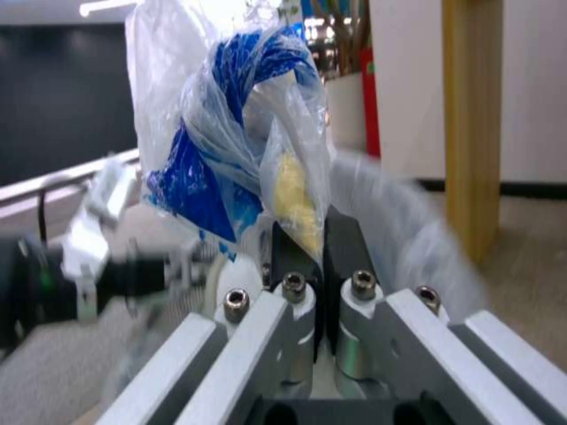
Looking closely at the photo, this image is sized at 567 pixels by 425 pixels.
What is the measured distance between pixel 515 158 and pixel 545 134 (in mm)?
106

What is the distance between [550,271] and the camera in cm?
73.0

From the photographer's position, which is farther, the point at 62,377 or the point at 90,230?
the point at 62,377

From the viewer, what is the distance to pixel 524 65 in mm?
1037

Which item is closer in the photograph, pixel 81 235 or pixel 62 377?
pixel 81 235

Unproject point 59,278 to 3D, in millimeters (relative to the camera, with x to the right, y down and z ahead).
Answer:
(-143, 33, 181)

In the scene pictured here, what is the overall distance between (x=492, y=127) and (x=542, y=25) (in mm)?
441

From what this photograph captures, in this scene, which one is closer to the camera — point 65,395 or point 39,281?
point 39,281

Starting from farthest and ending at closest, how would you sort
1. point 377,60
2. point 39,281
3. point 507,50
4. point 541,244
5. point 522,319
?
point 377,60, point 507,50, point 541,244, point 522,319, point 39,281

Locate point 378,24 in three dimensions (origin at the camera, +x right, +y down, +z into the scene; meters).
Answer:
(0.447, -0.665, 1.370)

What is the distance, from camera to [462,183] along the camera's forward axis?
68.1cm

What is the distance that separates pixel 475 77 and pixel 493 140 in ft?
0.736

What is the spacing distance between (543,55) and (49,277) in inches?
54.87

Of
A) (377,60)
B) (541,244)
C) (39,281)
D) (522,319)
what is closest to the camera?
(39,281)

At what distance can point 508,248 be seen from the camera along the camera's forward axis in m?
0.850

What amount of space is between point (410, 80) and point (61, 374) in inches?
62.93

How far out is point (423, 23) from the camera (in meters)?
1.223

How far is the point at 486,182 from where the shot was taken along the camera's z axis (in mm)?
815

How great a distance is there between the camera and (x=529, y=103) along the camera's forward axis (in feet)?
3.448

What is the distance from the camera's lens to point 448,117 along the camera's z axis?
64.1 cm

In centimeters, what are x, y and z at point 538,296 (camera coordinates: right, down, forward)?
(59.7, 15.4, 67.1)

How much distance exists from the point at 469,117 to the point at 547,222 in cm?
50.6

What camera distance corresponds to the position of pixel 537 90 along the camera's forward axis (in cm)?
102.6
